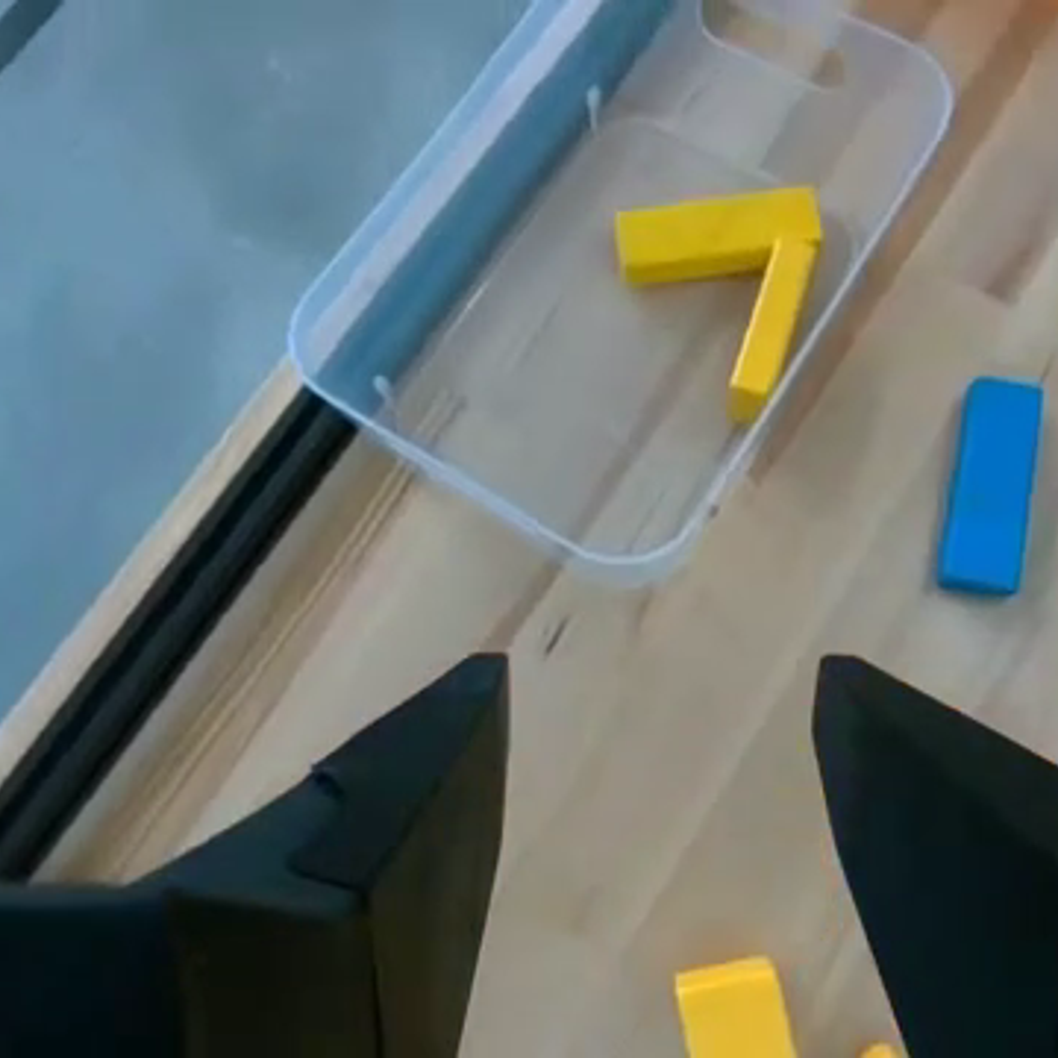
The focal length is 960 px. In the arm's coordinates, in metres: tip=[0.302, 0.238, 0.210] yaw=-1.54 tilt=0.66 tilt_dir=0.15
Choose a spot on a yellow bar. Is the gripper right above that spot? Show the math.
Yellow bar: pixel (792, 265)
Going straight down, the gripper lands at: (684, 794)
Gap right in the picture ≈ 0.042 m
Gap up in the picture ≈ 0.178 m
Picture right, in the arm's axes = (cos(yaw), sin(yaw)) = (cos(-1.54), sin(-1.54)) = (0.031, -1.000)
Picture up, in the arm's axes = (-sin(yaw), cos(yaw)) = (1.000, 0.031)
Move = gap right × picture right + gap up × picture up = 0.042 × (0.031, -1.000) + 0.178 × (1.000, 0.031) = (0.179, -0.036) m
Goal = tip + move = (0.302, 0.238) + (0.179, -0.036) = (0.481, 0.202) m
Distance to move = √(0.179² + (-0.036)²) = 0.183 m
Lined up (within 0.02 m)? 0.183 ≥ 0.02, so no
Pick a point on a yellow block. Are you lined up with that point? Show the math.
Yellow block: pixel (692, 239)
Going straight down, the gripper lands at: (684, 794)
Gap right in the picture ≈ 0.008 m
Gap up in the picture ≈ 0.199 m
Picture right, in the arm's axes = (cos(yaw), sin(yaw)) = (cos(-1.54), sin(-1.54)) = (0.031, -1.000)
Picture up, in the arm's axes = (-sin(yaw), cos(yaw)) = (1.000, 0.031)
Move = gap right × picture right + gap up × picture up = 0.008 × (0.031, -1.000) + 0.199 × (1.000, 0.031) = (0.199, -0.002) m
Goal = tip + move = (0.302, 0.238) + (0.199, -0.002) = (0.501, 0.236) m
Distance to move = √(0.199² + (-0.002)²) = 0.199 m
Lined up (within 0.02 m)? 0.199 ≥ 0.02, so no
